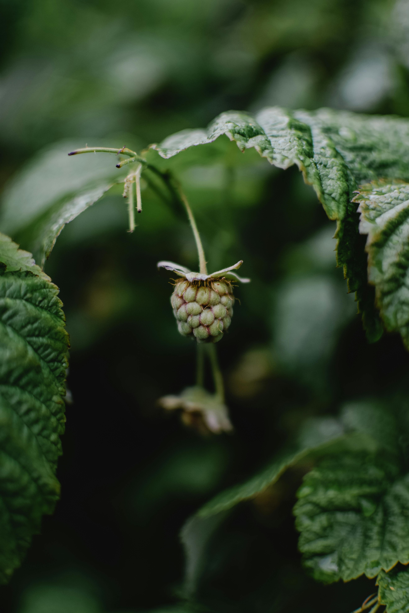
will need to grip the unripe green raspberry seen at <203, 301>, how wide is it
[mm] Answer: 13 mm
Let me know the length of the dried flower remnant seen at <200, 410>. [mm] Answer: 19 mm
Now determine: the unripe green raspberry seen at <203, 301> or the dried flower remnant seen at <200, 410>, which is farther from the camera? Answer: the dried flower remnant
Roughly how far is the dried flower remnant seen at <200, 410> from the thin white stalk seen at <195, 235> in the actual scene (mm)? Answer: 47 mm
